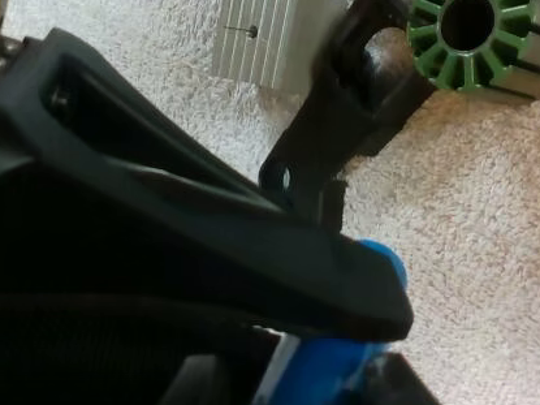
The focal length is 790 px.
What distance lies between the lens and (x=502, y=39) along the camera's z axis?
22.0 centimetres

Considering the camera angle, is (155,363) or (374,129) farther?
(374,129)

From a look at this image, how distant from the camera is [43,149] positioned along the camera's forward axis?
10.2 centimetres

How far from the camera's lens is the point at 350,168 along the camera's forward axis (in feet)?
0.980

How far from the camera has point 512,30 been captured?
0.725 ft

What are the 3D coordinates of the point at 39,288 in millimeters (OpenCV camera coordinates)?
(-31, 12, 108)

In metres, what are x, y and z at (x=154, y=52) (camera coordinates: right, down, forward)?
(-0.054, -0.071, 0.371)

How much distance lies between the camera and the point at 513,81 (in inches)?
8.94

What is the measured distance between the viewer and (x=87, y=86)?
133 mm

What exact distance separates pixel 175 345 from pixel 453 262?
16.0cm

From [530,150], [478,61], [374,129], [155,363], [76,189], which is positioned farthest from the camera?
[374,129]

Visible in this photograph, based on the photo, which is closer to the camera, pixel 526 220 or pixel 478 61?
pixel 478 61

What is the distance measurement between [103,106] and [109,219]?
36mm

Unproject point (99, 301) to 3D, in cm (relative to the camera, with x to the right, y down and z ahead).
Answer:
(-2.4, 1.4, 11.1)

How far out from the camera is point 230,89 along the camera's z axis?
0.339 metres

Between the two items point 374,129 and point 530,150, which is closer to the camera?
point 530,150

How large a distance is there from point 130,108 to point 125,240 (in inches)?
1.43

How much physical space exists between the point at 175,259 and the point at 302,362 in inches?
0.93

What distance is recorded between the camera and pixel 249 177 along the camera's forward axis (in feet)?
1.089

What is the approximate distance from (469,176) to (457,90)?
1.74 inches

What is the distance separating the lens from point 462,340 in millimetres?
270

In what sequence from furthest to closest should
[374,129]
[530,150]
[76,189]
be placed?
[374,129] → [530,150] → [76,189]
